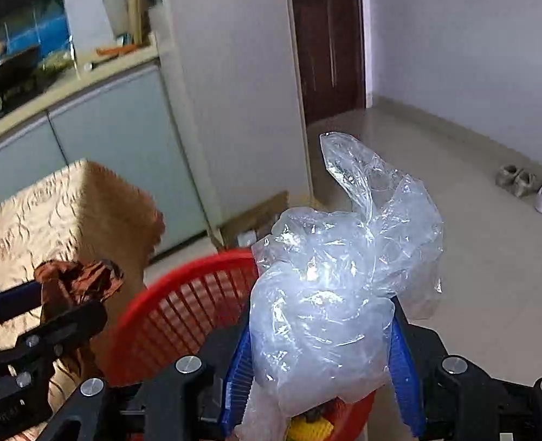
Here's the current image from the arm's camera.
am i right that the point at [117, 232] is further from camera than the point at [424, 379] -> Yep
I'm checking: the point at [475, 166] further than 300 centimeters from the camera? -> Nope
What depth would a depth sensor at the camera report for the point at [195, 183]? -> 114.9 centimeters
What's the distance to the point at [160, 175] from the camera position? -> 111.5 centimeters
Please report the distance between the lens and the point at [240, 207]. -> 102.6 centimeters
